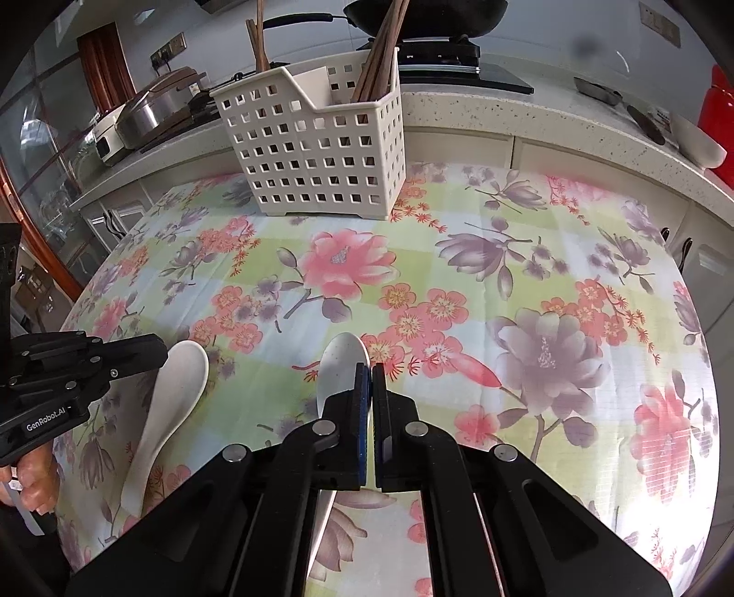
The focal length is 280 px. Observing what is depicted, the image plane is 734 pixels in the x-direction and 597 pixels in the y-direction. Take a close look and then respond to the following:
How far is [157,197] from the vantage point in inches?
19.49

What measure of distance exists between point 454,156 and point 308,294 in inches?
8.83

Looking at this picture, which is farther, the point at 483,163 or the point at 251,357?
the point at 483,163

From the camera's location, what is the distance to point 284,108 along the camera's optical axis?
0.172 meters

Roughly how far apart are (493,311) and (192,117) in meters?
0.791

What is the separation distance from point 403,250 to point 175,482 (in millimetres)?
237

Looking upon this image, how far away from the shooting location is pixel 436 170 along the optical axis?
0.283m

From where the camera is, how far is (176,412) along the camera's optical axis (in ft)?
0.499

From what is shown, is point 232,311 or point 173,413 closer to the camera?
point 173,413

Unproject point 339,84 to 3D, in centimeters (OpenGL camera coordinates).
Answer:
(-2.8, 20.8, -20.8)

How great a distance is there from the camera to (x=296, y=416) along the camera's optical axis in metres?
0.148

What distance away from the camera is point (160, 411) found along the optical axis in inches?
6.04

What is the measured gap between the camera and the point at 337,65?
19.2cm

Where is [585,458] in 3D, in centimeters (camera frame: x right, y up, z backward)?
(12.0, -8.6, -10.4)

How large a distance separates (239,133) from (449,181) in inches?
8.52

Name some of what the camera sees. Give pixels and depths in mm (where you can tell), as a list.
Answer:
- stone counter (550, 115): 185 mm
- white bowl (697, 137)
- rice cooker (152, 109)

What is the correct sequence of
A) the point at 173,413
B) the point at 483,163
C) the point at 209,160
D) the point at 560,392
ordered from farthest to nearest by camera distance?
the point at 209,160 → the point at 483,163 → the point at 173,413 → the point at 560,392

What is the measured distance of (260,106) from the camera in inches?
6.82
